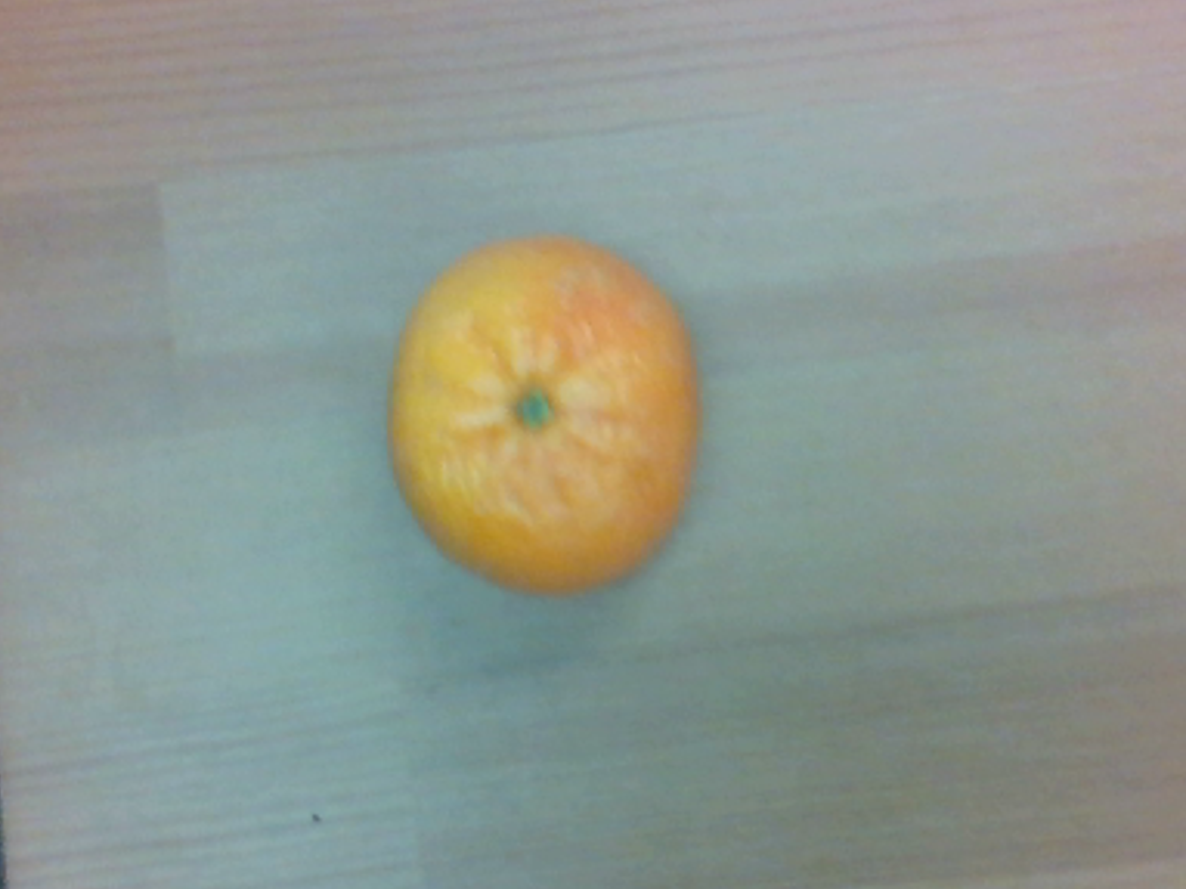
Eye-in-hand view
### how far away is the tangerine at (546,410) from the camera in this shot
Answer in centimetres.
27.3 cm

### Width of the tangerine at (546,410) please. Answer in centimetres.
4.6 cm

